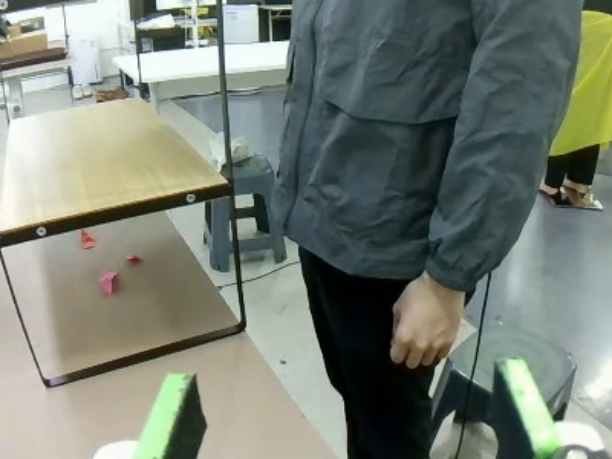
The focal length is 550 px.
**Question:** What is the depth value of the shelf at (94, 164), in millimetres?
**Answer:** 531 millimetres.

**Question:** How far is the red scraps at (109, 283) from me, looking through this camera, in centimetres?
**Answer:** 62.4 centimetres.

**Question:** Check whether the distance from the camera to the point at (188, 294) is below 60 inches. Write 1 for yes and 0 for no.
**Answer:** 1

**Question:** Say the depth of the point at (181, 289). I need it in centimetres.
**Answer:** 62.5 centimetres.

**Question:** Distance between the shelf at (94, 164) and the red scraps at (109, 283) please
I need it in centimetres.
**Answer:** 16.1 centimetres.

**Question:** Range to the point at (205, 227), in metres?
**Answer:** 2.626 metres.

